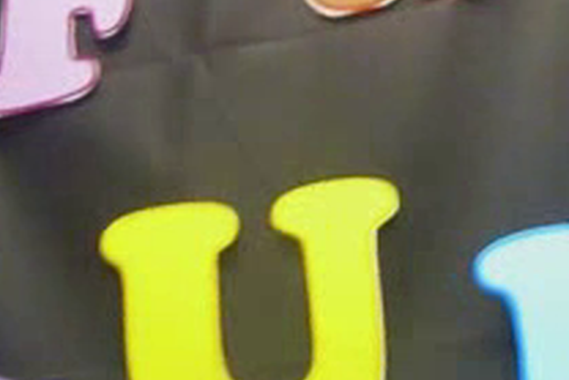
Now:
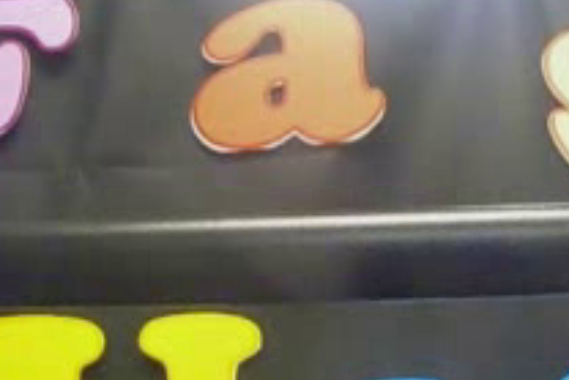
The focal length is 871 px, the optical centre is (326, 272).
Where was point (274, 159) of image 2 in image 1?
[392, 15]
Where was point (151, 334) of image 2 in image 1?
[284, 209]
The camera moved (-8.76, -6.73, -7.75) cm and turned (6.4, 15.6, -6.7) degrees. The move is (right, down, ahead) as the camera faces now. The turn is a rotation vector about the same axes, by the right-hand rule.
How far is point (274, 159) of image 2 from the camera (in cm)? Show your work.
Same point in image 1: (392, 15)
Lens distortion: too large to triangulate
Depth: about 100.5 cm
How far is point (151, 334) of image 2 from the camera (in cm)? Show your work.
Same point in image 1: (284, 209)
Lens distortion: too large to triangulate
Depth: about 93.1 cm
